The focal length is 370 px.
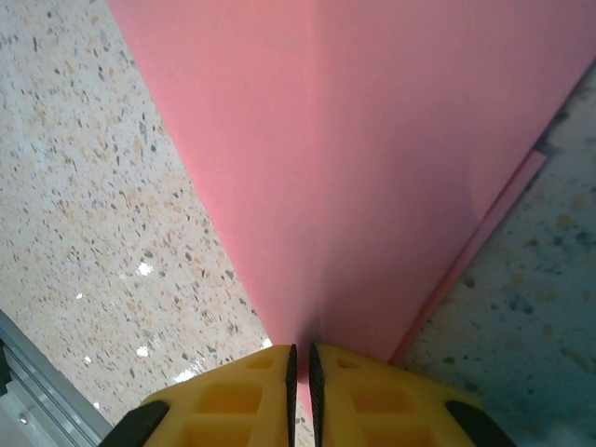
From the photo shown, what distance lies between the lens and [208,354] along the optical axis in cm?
12.2

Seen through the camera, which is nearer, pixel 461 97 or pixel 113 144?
pixel 461 97

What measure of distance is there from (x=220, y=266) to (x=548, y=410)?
0.080 metres

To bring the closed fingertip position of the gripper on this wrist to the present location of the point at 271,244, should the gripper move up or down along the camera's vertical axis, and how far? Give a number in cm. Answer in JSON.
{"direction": "up", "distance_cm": 3.0}

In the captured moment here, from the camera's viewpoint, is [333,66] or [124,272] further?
[124,272]

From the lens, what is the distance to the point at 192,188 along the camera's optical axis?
99mm

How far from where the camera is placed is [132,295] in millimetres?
137

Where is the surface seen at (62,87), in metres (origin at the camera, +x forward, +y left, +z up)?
(0.117, 0.077, 0.046)

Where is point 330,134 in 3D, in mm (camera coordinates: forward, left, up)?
(71, -6, 18)

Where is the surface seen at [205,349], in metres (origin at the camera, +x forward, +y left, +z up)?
(0.122, 0.031, -0.041)

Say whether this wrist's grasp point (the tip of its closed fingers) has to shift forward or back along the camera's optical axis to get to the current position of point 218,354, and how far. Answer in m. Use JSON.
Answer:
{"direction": "forward", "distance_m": 0.026}

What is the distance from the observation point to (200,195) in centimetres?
9.7

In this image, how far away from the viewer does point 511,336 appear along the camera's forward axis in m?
0.065

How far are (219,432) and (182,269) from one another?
0.207 feet

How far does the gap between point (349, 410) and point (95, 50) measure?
11.2cm

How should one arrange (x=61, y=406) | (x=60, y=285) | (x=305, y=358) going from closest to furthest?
(x=305, y=358) → (x=60, y=285) → (x=61, y=406)

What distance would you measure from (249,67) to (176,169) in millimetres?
37

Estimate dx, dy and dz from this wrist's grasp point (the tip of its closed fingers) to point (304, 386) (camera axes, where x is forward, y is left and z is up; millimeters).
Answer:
(7, 0, -9)

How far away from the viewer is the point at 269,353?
0.083m

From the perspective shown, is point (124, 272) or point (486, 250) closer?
point (486, 250)

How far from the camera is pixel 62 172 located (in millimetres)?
136

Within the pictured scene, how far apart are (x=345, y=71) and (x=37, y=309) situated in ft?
0.738

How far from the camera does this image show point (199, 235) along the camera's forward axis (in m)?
0.103

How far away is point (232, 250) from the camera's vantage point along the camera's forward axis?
0.097 meters

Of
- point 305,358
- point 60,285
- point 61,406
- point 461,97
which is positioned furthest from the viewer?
point 61,406

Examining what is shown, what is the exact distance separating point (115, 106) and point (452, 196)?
96 millimetres

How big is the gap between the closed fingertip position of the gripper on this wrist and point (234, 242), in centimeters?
3.6
